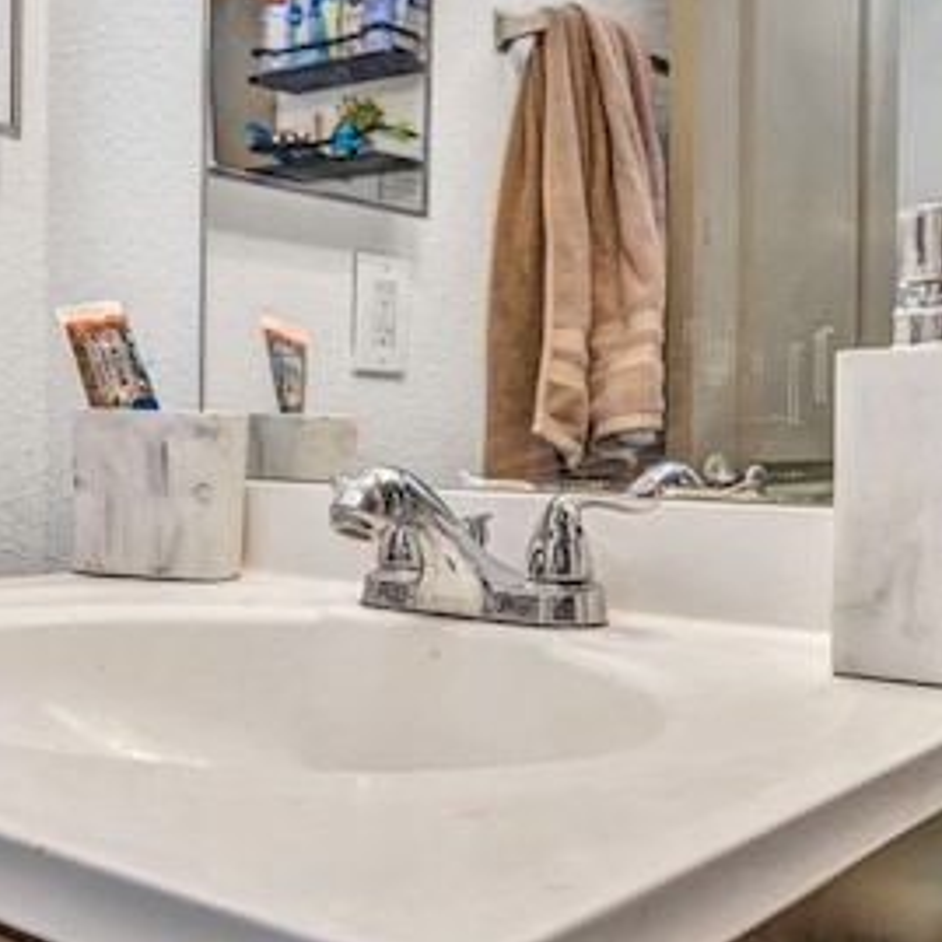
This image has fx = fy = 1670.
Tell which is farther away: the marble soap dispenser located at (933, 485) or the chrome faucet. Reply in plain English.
Looking at the marble soap dispenser located at (933, 485) and the chrome faucet, the one further back is the chrome faucet.
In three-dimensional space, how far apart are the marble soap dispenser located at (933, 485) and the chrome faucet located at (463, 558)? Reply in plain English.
Measured in 3D, the distance from the marble soap dispenser located at (933, 485) to the chrome faucet located at (463, 558) is 289 mm.
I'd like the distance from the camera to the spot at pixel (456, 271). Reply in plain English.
The range from the camera to the spot at pixel (456, 271) is 1099 mm.
